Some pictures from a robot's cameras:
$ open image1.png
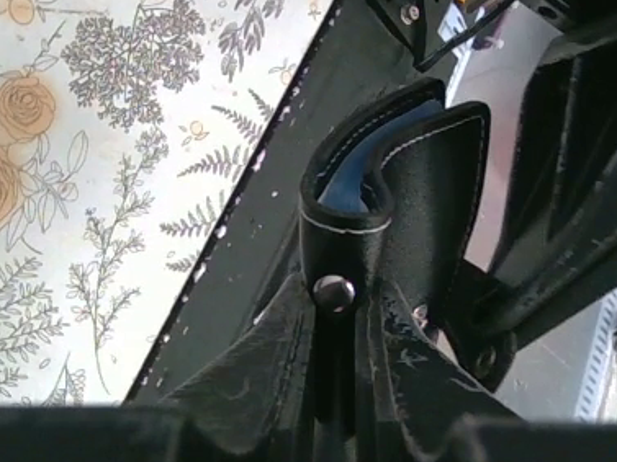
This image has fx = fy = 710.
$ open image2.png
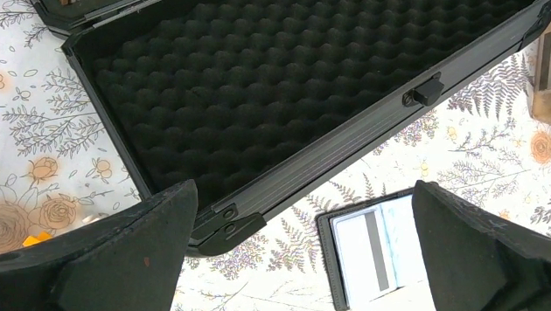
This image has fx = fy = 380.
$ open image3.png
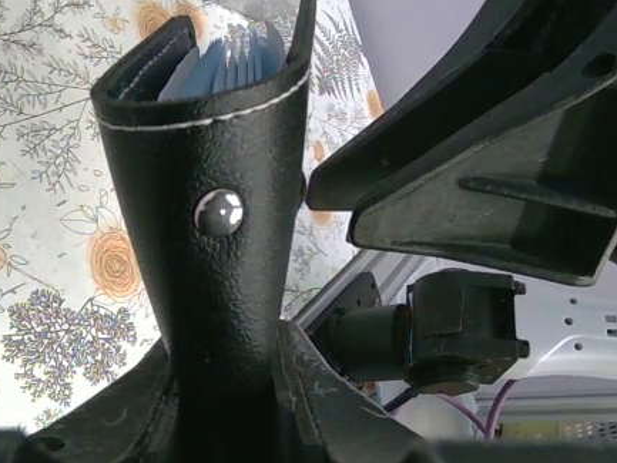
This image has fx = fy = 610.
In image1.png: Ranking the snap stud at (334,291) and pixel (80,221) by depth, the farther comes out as pixel (80,221).
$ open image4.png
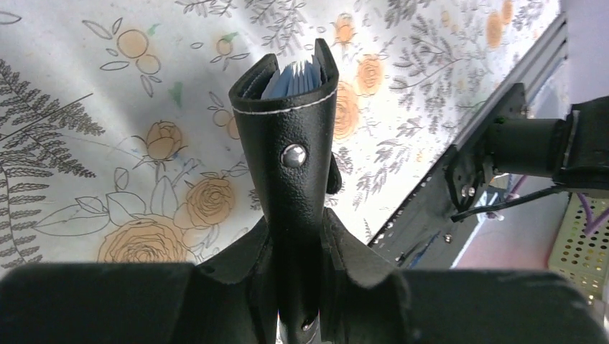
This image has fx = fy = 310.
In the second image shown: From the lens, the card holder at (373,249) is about 39.7 centimetres away.
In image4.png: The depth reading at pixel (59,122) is 12.2 centimetres.
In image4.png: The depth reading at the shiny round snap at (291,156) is 8.0 centimetres.
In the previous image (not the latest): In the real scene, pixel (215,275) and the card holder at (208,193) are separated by 1.3 centimetres, point to point.
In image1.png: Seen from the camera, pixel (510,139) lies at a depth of 59.5 centimetres.
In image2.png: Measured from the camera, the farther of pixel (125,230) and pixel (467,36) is pixel (467,36).
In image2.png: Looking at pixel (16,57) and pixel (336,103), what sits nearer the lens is pixel (336,103).
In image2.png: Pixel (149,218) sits 10.8 centimetres from the camera.
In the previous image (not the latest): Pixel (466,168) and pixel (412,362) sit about 30.5 centimetres from each other.
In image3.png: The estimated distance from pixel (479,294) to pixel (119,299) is 25.8 centimetres.
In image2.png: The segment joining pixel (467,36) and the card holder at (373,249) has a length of 23.5 centimetres.
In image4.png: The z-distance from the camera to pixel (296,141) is 7.8 centimetres.
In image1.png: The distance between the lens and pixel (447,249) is 18.1 centimetres.
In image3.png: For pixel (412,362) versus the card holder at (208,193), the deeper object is pixel (412,362).
